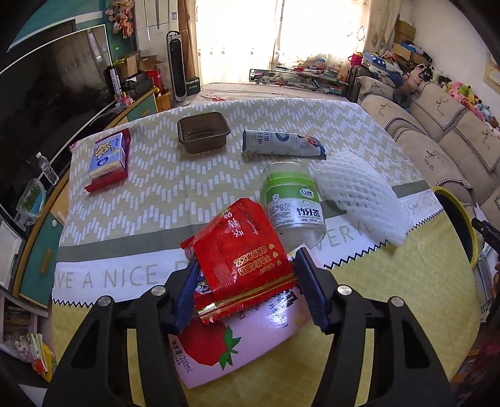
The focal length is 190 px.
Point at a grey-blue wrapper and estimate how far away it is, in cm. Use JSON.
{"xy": [281, 144], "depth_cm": 23.5}
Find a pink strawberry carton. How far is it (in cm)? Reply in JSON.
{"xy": [237, 341], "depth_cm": 9.1}
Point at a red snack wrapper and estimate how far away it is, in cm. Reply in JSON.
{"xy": [244, 256], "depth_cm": 10.4}
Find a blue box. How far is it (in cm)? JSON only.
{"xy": [107, 158], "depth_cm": 20.3}
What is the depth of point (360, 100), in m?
1.645
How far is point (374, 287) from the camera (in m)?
0.146
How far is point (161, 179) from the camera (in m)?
0.220
